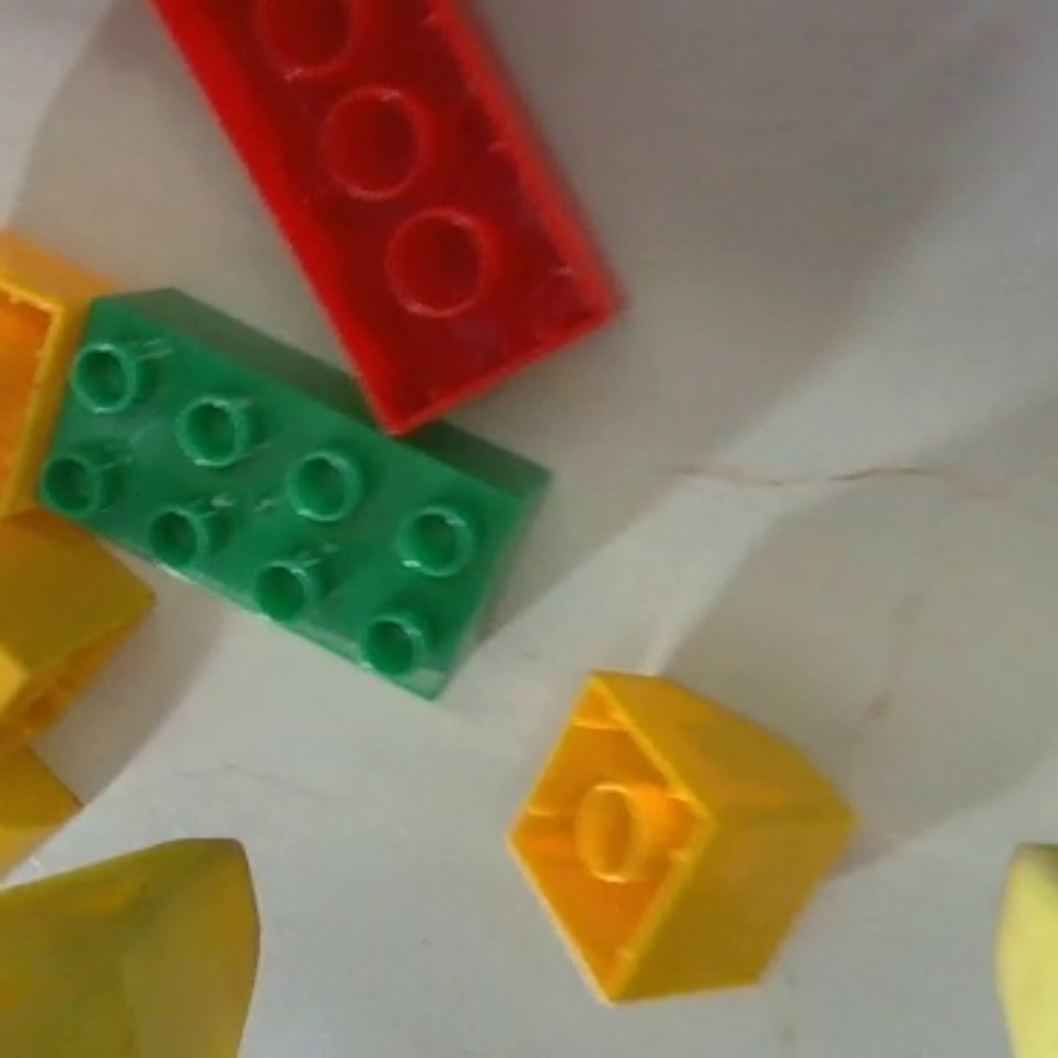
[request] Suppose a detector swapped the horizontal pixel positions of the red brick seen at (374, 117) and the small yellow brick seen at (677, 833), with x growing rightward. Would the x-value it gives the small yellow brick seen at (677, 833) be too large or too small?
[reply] Too small.
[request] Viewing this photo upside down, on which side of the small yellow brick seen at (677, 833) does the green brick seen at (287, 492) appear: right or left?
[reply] Right.
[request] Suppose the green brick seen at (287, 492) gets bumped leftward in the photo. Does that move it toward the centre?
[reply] No.
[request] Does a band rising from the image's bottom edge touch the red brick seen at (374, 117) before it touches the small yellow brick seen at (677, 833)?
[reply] No.
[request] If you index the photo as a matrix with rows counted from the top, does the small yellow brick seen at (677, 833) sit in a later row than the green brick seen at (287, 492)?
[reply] Yes.
